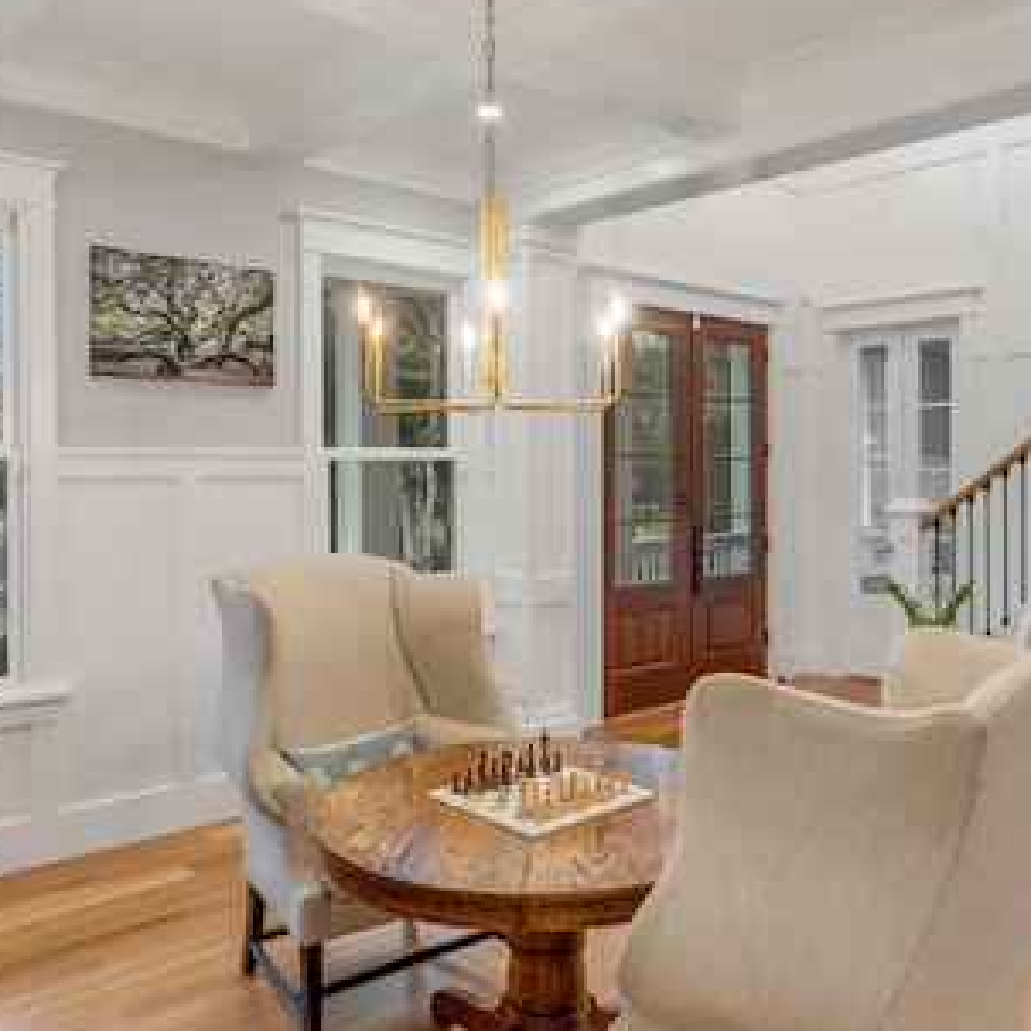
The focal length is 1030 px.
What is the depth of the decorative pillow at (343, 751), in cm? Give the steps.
Endpoints: (287, 763), (417, 732)
Real size: about 36.2 cm
Size in pixels = sqrt((417 - 287)^2 + (763 - 732)^2) = 134 px
Distance from the camera = focal length * real size / size in pixels = 1030 * 36.2 / 134 = 278.3 cm
